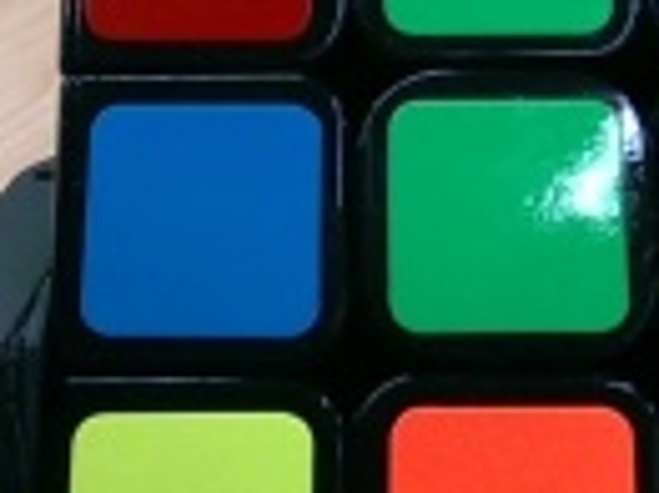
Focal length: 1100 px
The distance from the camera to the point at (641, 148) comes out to seven centimetres.
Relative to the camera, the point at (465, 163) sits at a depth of seven centimetres.
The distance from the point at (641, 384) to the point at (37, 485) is four centimetres.
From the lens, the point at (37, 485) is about seven centimetres away.
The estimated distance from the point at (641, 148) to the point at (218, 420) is three centimetres.
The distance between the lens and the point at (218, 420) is seven centimetres.
